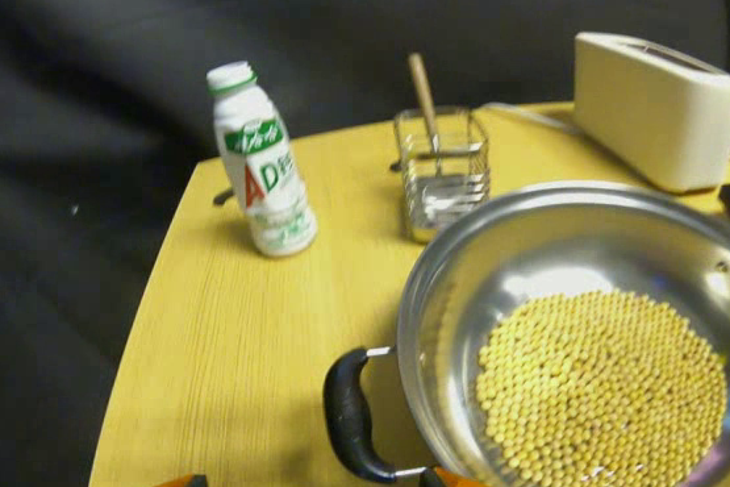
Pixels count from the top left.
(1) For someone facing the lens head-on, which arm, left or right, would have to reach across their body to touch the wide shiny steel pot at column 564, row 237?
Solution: right
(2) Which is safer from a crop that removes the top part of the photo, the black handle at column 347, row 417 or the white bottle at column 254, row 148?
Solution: the black handle
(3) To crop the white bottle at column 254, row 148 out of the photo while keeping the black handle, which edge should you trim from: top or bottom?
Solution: top
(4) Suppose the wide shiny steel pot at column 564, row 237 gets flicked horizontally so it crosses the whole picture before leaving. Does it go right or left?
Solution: left
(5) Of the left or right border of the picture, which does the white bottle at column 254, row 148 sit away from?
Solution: right
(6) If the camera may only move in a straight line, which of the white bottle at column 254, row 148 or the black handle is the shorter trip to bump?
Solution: the black handle
